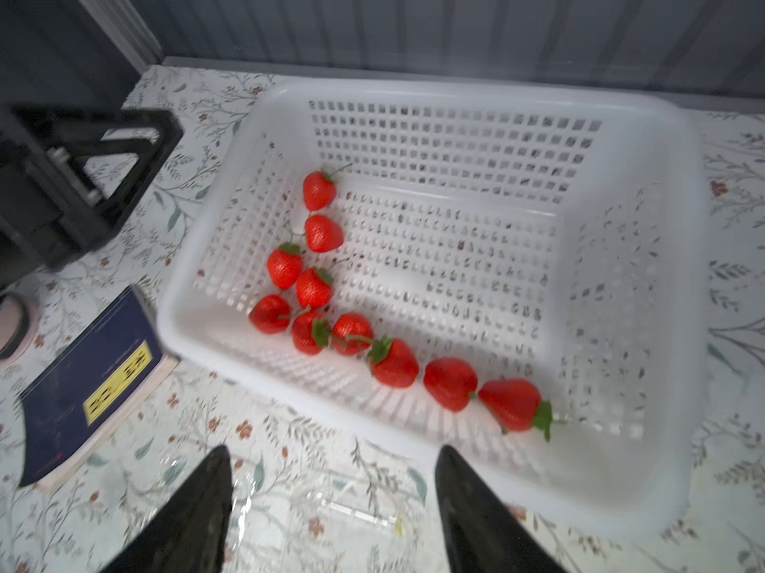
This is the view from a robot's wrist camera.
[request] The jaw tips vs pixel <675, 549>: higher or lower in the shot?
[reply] The jaw tips are higher in the shot.
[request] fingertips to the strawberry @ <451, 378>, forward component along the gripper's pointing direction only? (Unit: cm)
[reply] 13.6 centimeters more.
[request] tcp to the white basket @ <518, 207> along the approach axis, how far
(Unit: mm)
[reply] 256 millimeters in the pointing direction.
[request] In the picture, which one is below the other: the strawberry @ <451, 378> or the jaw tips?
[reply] The jaw tips appear below the strawberry @ <451, 378> in the picture.
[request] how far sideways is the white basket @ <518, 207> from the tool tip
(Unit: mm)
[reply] Close to 178 millimeters to the right.
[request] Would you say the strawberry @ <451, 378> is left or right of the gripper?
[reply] The answer is right.
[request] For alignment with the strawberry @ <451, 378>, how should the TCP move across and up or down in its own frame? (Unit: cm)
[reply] Move 9.0 centimeters to the right and 9.3 centimeters down.
